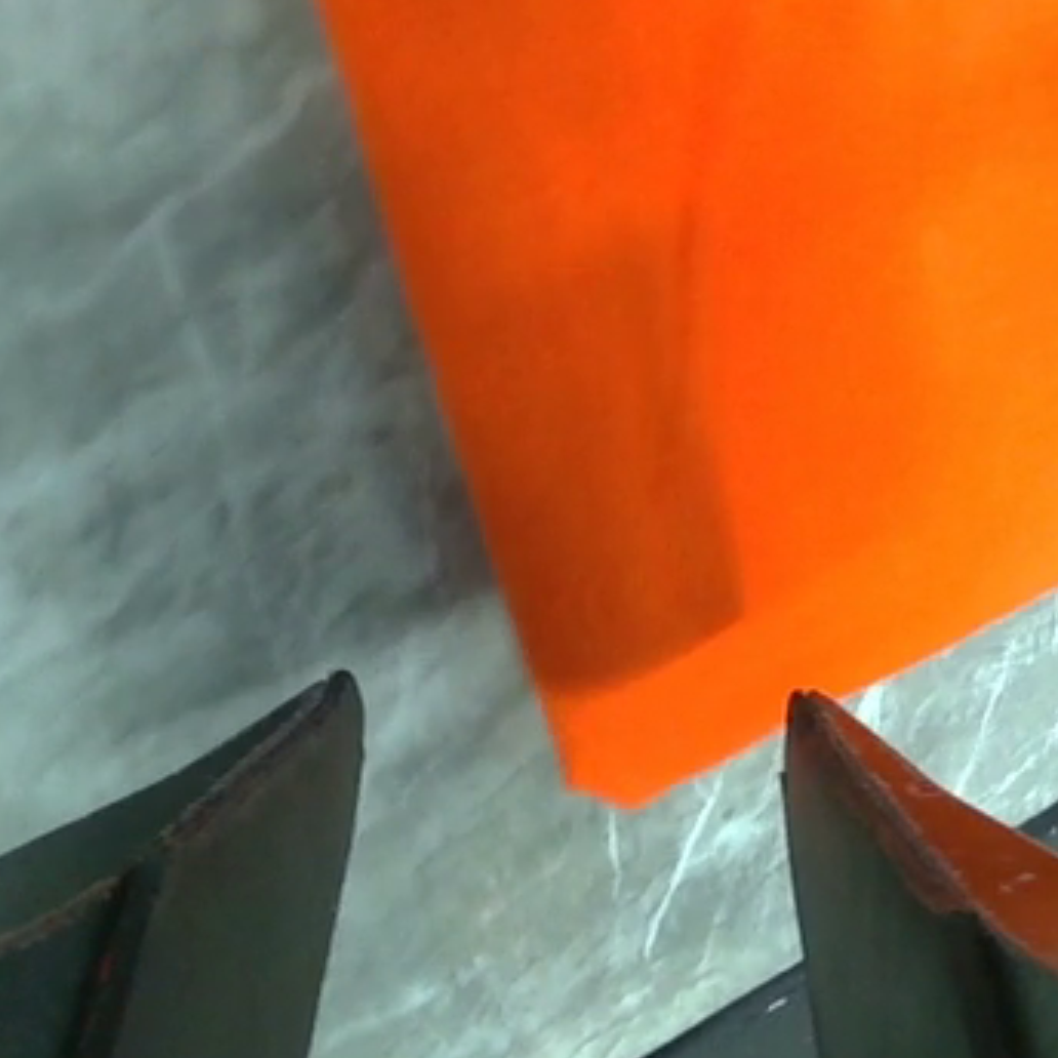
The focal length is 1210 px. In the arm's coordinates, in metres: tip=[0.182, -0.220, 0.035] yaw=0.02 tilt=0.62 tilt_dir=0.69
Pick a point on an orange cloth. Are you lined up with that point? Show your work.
Orange cloth: at (884, 201)
Spot straight below the gripper: (480, 610)
Gap right in the picture ≈ 0.058 m
Gap up in the picture ≈ 0.053 m
Picture right, in the arm's axes = (cos(yaw), sin(yaw)) = (cos(0.02), sin(0.02)) = (1.000, 0.020)
Picture up, in the arm's axes = (-sin(yaw), cos(yaw)) = (-0.020, 1.000)
Move = gap right × picture right + gap up × picture up = 0.058 × (1.000, 0.020) + 0.053 × (-0.020, 1.000) = (0.057, 0.054) m
Target = tip + move = (0.182, -0.220) + (0.057, 0.054) = (0.239, -0.166) m
Length of the move = √(0.057² + 0.054²) = 0.079 m
Lined up (within 0.02 m)? 0.079 ≥ 0.02, so no
